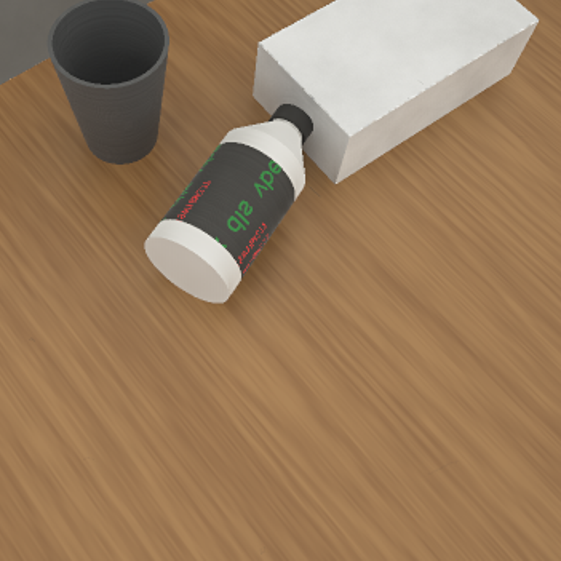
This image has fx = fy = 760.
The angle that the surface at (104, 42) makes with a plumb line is 7°.
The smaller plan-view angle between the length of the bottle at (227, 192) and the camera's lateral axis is 60°.
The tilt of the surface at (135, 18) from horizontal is 83°.
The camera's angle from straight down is 26°.
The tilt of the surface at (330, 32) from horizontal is 0°.
